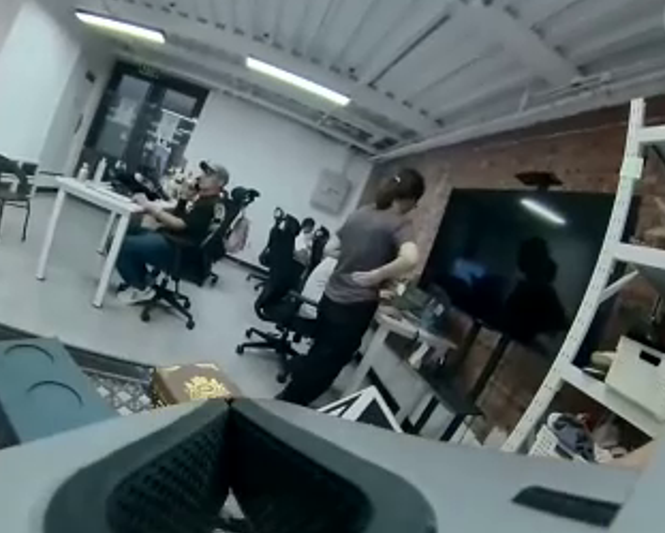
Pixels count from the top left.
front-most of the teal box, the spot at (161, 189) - the teal box
